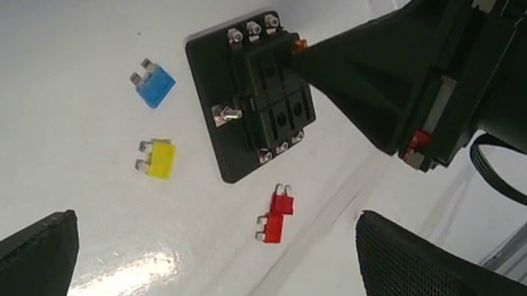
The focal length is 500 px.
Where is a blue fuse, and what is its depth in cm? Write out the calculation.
Pixel: (156, 85)
Opposite edges: (138, 73), (165, 95)
Size in pixels = √((165 − 138)² + (95 − 73)²) = 35 px
True size ≈ 1.8 cm
Distance = focal length × true size / size in pixels = 500 × 1.8 / 35 = 25.7 cm
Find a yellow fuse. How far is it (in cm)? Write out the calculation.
Pixel: (158, 149)
Opposite edges: (152, 175), (159, 139)
Size in pixels = √((159 − 152)² + (175 − 139)²) = 37 px
True size ≈ 1.9 cm
Distance = focal length × true size / size in pixels = 500 × 1.9 / 37 = 25.7 cm
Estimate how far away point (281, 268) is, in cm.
33.3
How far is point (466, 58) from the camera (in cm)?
19.7
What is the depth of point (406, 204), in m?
0.428
